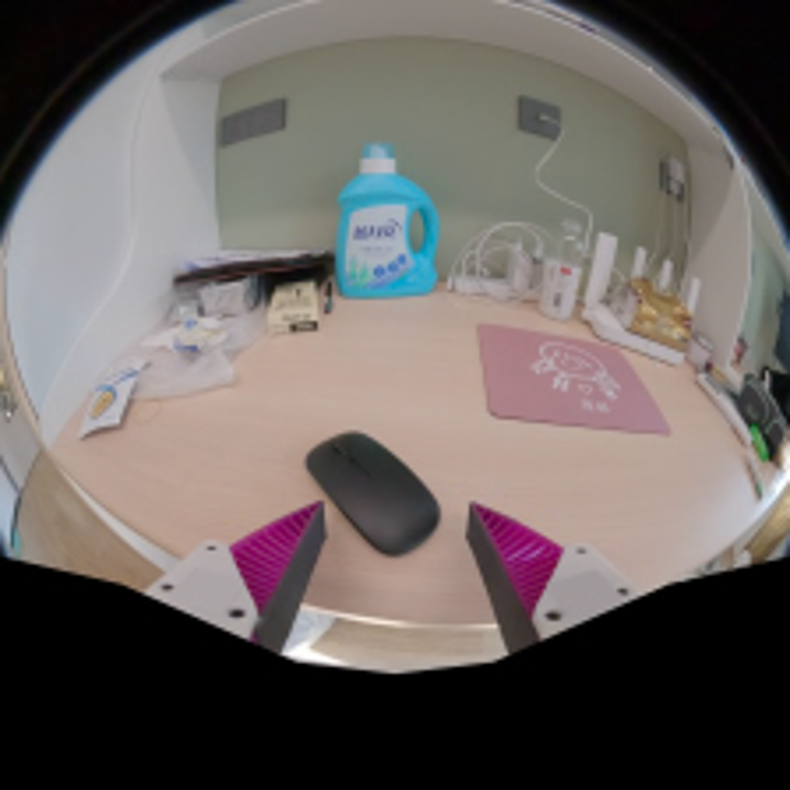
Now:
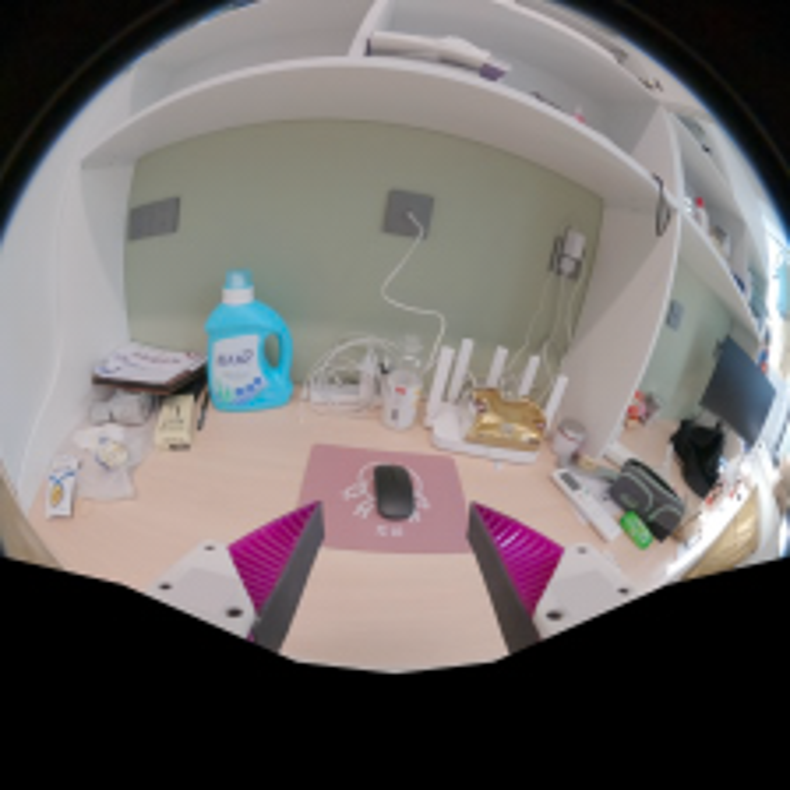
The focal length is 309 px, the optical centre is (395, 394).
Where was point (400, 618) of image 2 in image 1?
[637, 504]
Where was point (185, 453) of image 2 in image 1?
[311, 333]
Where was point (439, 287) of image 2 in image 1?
[577, 185]
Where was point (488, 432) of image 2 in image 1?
[647, 323]
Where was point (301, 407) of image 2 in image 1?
[448, 295]
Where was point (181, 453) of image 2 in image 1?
[306, 334]
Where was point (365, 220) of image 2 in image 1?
[500, 117]
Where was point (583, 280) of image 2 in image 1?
[687, 204]
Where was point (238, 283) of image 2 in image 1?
[378, 154]
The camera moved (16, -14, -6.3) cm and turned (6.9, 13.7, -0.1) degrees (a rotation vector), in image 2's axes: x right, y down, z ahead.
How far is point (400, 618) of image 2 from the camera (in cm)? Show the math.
Same point in image 1: (637, 504)
Lens distortion: too large to triangulate
Estimated depth ≈ 29.2 cm
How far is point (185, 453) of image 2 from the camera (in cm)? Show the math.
Same point in image 1: (311, 333)
Lens distortion: too large to triangulate
Estimated depth ≈ 44.4 cm
